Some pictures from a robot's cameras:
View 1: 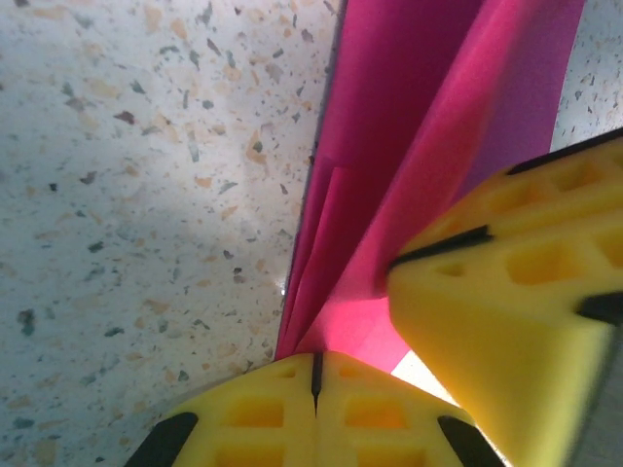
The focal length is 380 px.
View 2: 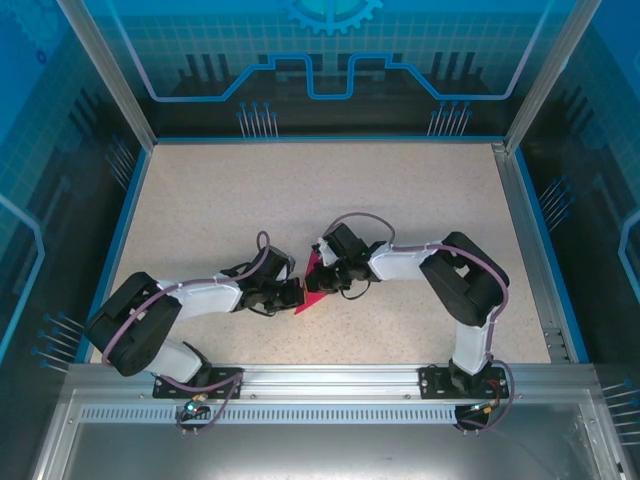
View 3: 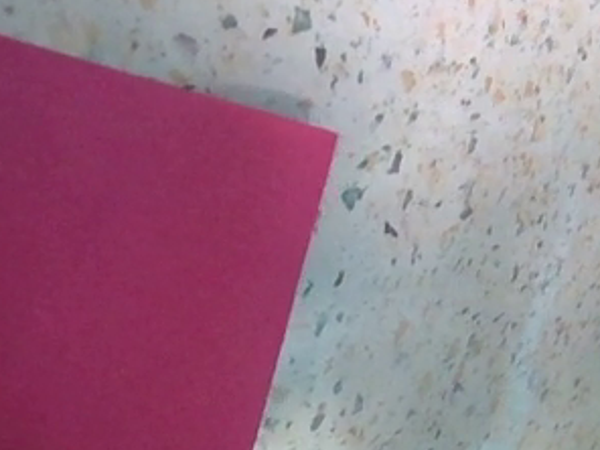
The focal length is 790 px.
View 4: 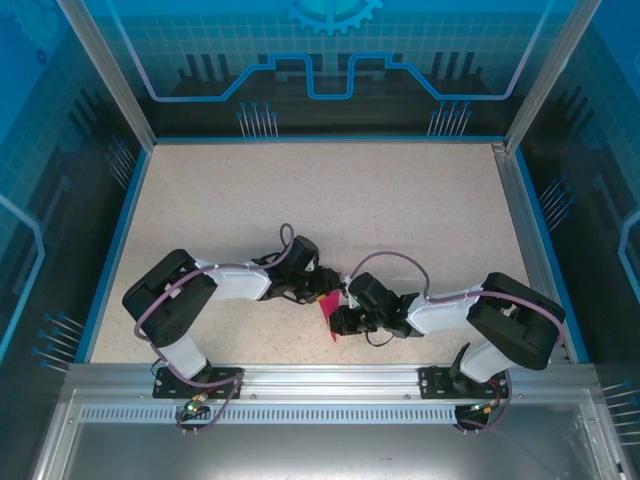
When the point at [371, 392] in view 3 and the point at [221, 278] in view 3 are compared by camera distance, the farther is the point at [371, 392] in view 3.
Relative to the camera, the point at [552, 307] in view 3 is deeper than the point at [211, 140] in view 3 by 9 cm.
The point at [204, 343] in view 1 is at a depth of 8 cm.
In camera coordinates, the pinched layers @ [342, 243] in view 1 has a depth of 9 cm.
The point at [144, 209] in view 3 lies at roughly 8 cm from the camera.
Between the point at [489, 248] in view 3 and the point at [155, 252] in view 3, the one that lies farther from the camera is the point at [489, 248] in view 3.
